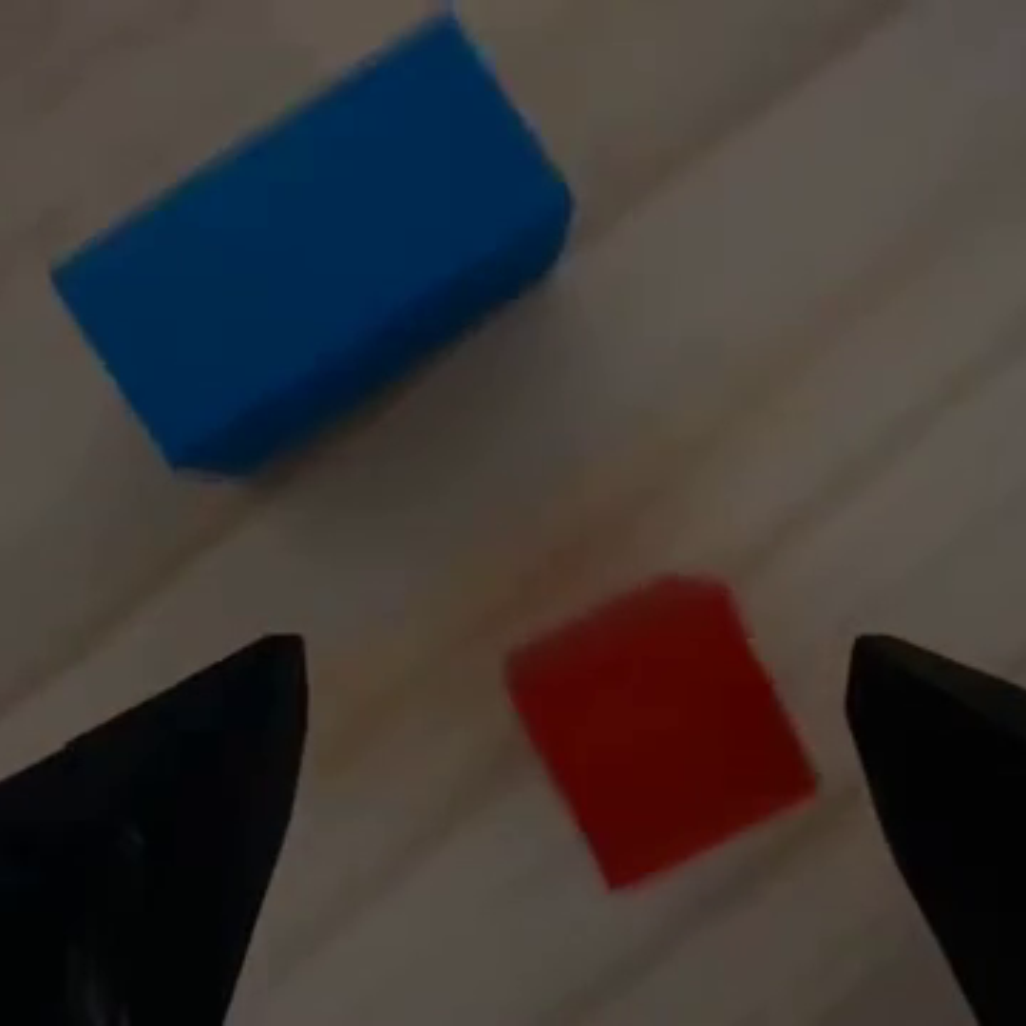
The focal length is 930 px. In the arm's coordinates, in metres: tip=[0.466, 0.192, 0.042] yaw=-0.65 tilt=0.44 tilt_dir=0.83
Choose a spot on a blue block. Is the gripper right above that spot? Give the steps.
Blue block: pixel (309, 243)
Where the gripper would land: (583, 679)
Offset right in the picture ~ -0.034 m
Offset up in the picture ~ 0.055 m
Picture right, in the arm's axes = (cos(yaw), sin(yaw)) = (cos(-0.65), sin(-0.65)) = (0.796, -0.605)
Picture up, in the arm's axes = (-sin(yaw), cos(yaw)) = (0.605, 0.796)
Move = offset right * picture right + offset up * picture up = -0.034 * (0.796, -0.605) + 0.055 * (0.605, 0.796) = (0.006, 0.064) m
Target = tip + move = (0.466, 0.192) + (0.006, 0.064) = (0.472, 0.256) m
Distance to move = sqrt(0.006**2 + 0.064**2) = 0.064 m
Lined up (within 0.02 m)? 0.064 >= 0.02, so no
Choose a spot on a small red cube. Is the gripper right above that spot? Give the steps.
Small red cube: pixel (662, 725)
Where the gripper would land: (583, 679)
Offset right in the picture ~ 0.010 m
Offset up in the picture ~ -0.005 m
Picture right, in the arm's axes = (cos(yaw), sin(yaw)) = (cos(-0.65), sin(-0.65)) = (0.796, -0.605)
Picture up, in the arm's axes = (-sin(yaw), cos(yaw)) = (0.605, 0.796)
Move = offset right * picture right + offset up * picture up = 0.010 * (0.796, -0.605) + (-0.005) * (0.605, 0.796) = (0.005, -0.010) m
Target = tip + move = (0.466, 0.192) + (0.005, -0.010) = (0.471, 0.182) m
Distance to move = sqrt(0.005**2 + (-0.010)**2) = 0.011 m
Lined up (within 0.02 m)? 0.011 < 0.02, so yes
